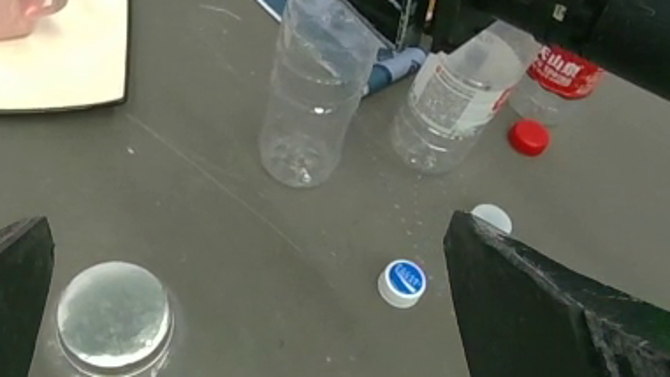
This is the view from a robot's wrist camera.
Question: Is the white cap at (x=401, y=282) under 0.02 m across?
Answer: no

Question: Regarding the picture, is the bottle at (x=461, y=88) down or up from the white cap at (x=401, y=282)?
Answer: up

